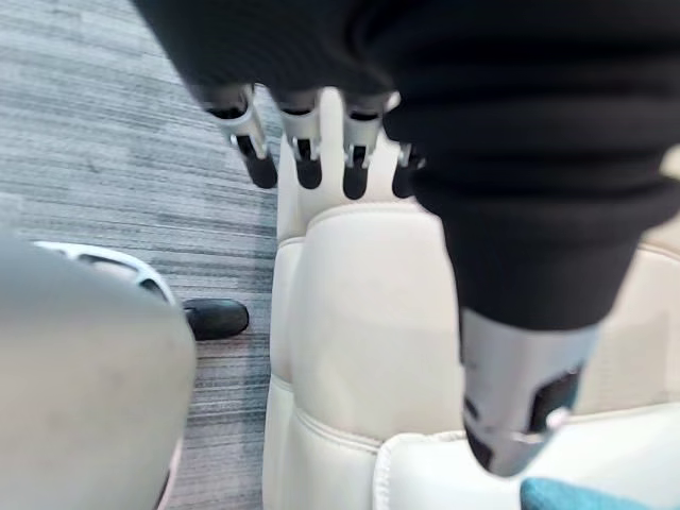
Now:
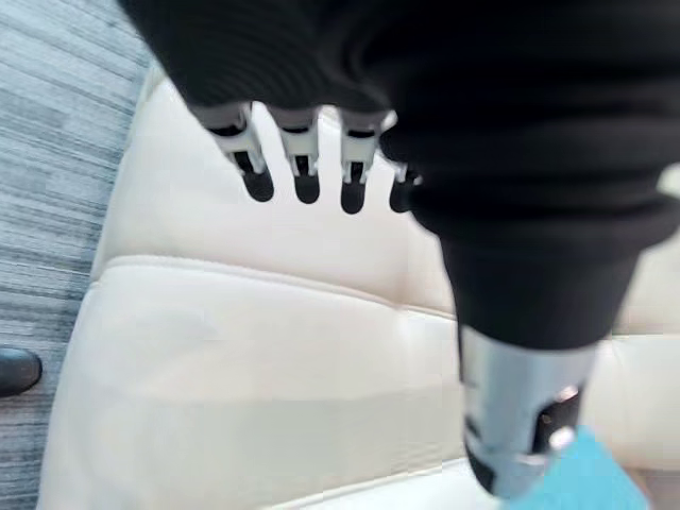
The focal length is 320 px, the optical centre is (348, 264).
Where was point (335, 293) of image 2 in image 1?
hidden
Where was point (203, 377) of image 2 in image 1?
[439, 303]
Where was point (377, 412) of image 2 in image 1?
hidden
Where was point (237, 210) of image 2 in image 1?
hidden
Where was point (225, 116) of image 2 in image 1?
on the gripper
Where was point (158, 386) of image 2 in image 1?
[408, 310]
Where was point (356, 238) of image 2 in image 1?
hidden
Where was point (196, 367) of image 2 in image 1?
[432, 294]
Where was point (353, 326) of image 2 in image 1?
hidden
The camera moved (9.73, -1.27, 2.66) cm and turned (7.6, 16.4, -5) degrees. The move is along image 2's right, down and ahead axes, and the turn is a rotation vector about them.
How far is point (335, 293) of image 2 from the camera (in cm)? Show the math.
Same point in image 1: hidden, so can't triangulate
Depth by eye ~ 31.3 cm
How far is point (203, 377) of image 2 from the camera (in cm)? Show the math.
Same point in image 1: (439, 303)
Lens distortion: small
Corrected for the turn = (439, 303) rotated by (-7.6, -16.4, 5) degrees = (341, 349)
Parallax in x = 341 - 203 = 138 px
Pixels from centre = 341 - 348 = -7 px
Depth = (focal length * move right - pixels from centre * move ahead) / parallax = (320 * 9.73 - (-7) * 2.66) / 138 = (3113.6 - (-18.62)) / 138 = 3132.22 / 138 = 22.7 cm
